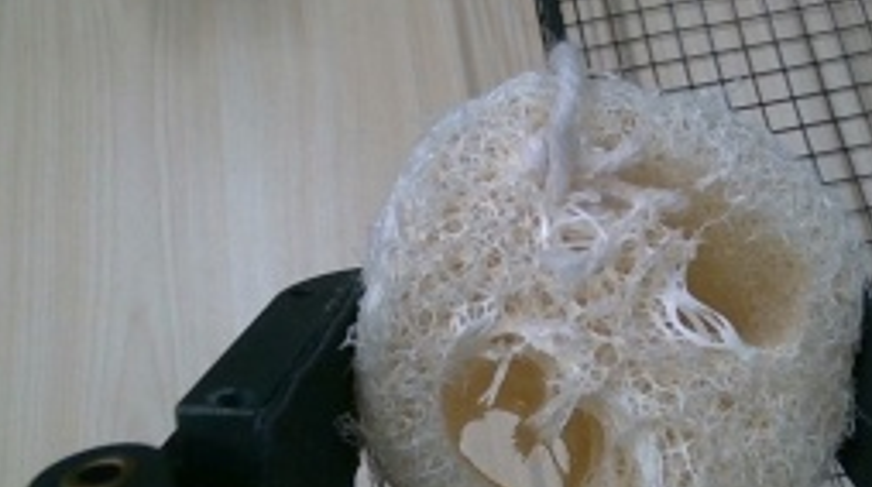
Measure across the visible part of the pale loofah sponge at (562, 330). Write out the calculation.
Real size ≈ 5.2 cm
Opposite edges: (363, 307), (851, 365)
Size in the image = sqrt((851 - 363)^2 + (365 - 307)^2) = 491 px
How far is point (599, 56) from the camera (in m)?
0.31
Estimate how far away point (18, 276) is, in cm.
29.4
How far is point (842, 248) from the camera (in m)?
0.08
